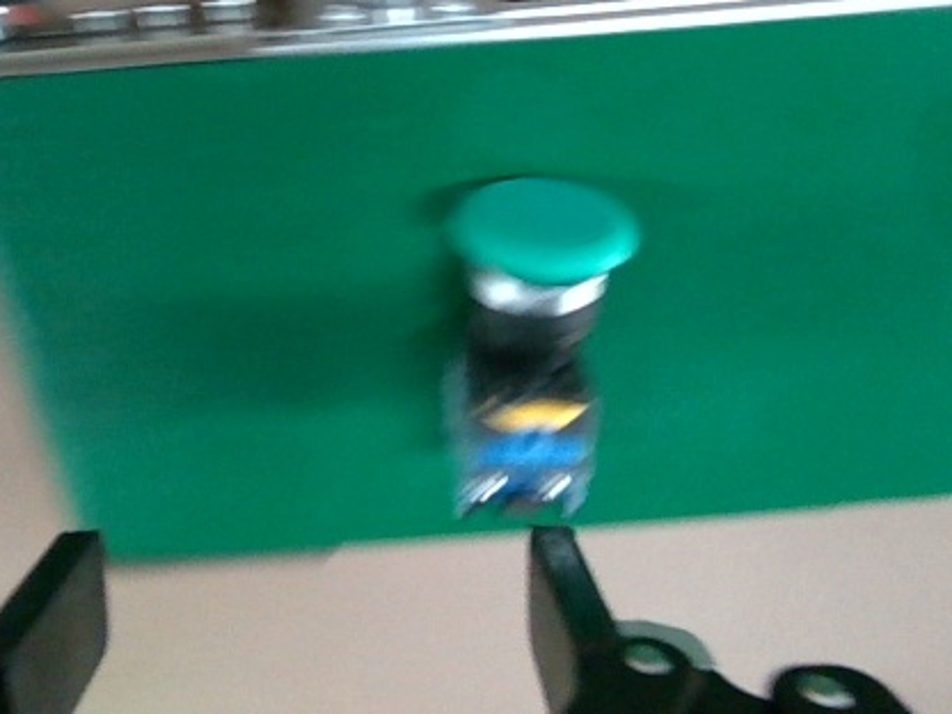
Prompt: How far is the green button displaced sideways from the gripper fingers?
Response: 0.047 m to the right.

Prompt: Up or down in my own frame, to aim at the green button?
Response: Up.

